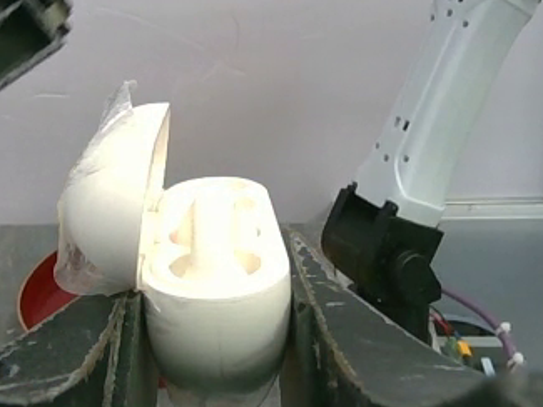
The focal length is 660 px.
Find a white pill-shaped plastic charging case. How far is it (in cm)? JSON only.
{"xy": [199, 246], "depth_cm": 10.7}
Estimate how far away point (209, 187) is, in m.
0.129
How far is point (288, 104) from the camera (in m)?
0.823
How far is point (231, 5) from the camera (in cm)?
78.5
